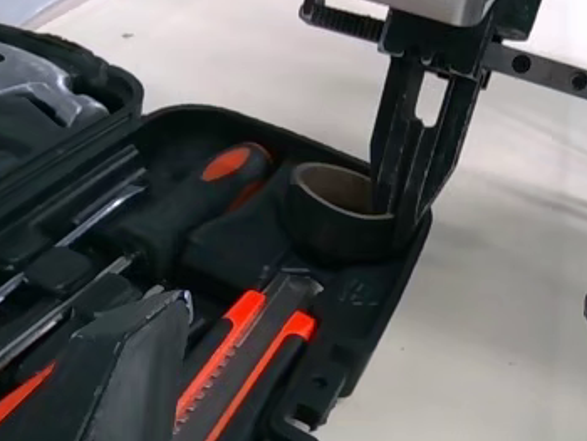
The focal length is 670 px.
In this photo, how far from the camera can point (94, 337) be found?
0.258 ft

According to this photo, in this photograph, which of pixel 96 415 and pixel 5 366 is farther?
pixel 5 366

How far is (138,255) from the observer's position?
243 millimetres

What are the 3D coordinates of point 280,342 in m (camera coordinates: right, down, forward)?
(-0.004, 0.041, 0.217)

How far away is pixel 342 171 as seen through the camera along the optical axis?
0.911 feet

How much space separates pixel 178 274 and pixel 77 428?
185mm

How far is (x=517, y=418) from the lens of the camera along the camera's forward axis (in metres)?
0.221

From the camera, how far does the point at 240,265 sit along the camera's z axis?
246 mm

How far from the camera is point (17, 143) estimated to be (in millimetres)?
279

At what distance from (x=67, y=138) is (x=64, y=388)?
9.11 inches

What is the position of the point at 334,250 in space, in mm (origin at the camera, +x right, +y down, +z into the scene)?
(16, 12, 250)

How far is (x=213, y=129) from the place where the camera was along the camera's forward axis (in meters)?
0.313

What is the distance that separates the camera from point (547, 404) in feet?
0.743

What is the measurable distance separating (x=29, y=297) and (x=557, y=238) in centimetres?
23.0

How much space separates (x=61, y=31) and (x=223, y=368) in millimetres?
289

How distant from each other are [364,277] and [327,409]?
0.062 meters

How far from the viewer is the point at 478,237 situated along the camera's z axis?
0.990ft

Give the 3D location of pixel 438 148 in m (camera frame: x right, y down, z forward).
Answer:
(0.051, -0.025, 0.234)

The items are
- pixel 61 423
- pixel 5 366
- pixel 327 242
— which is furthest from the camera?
pixel 327 242

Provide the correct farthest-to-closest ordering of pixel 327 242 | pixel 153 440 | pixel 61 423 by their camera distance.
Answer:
pixel 327 242 → pixel 153 440 → pixel 61 423

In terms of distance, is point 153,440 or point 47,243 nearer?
point 153,440

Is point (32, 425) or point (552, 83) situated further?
point (552, 83)

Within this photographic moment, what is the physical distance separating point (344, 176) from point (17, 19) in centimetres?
25.0
